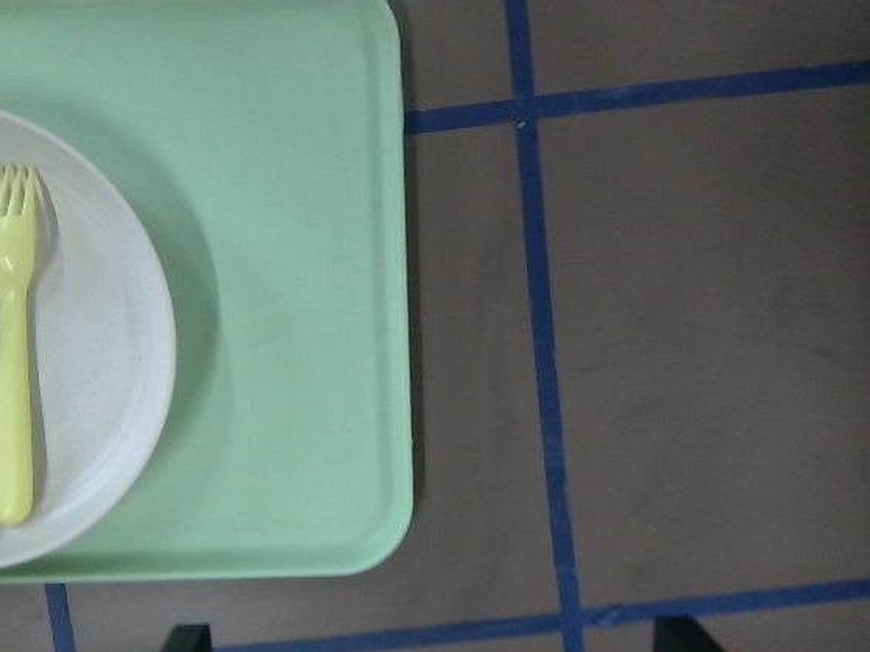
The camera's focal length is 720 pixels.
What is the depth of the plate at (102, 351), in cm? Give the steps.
Actual size ~ 19.1 cm
Edges: (24, 120), (24, 560)
Size in pixels = 560 - 120 = 440 px
Distance from the camera = focal length * actual size / size in pixels = 720 * 19.1 / 440 = 31.3 cm
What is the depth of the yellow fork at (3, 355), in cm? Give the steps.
Actual size ~ 16.1 cm
Edges: (1, 523), (7, 164)
Size in pixels = sqrt((7 - 1)**2 + (523 - 164)**2) = 359 px
Distance from the camera = focal length * actual size / size in pixels = 720 * 16.1 / 359 = 32.3 cm
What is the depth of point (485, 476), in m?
0.338
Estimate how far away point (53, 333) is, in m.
0.330
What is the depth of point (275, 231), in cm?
32.5
